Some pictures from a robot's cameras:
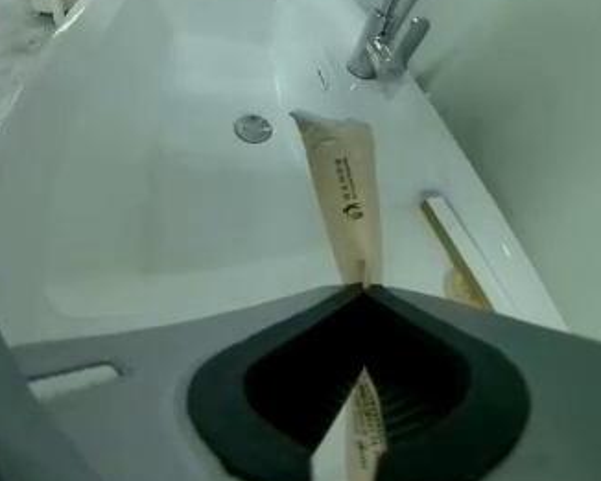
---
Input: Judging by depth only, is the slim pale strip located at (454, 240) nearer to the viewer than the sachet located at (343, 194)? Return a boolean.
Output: False
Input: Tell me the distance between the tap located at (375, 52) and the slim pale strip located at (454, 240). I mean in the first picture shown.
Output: The distance is about 275 mm.
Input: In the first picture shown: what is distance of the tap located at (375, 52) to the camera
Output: I'd estimate 315 mm.
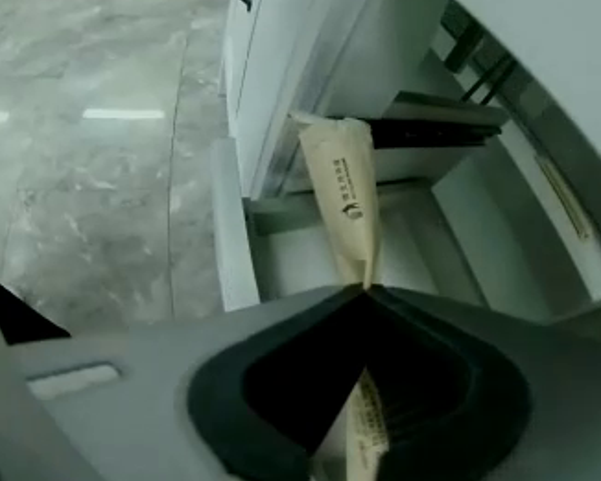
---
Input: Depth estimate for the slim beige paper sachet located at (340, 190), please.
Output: Approximately 115 mm.
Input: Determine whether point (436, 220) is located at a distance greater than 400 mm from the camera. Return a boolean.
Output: False
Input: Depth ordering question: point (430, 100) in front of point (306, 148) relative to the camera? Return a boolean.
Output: False
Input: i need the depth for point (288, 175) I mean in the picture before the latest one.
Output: About 442 mm.
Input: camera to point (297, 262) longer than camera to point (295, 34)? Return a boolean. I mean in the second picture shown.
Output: True
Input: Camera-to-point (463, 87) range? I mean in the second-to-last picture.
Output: Depth: 396 mm.
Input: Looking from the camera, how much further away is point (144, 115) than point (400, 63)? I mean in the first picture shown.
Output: Looks like 98 mm.
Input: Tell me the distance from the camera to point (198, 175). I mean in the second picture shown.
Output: Depth: 704 mm.
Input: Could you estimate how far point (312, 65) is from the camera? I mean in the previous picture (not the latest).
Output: I'd estimate 405 mm.
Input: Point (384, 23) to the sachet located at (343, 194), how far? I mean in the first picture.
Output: 337 mm or so.
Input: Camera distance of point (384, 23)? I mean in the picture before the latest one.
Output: Point (384, 23) sits about 291 mm away.
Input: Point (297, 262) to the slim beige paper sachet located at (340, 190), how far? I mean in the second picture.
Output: Estimated: 188 mm.
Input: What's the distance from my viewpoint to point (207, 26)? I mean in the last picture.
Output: About 908 mm.
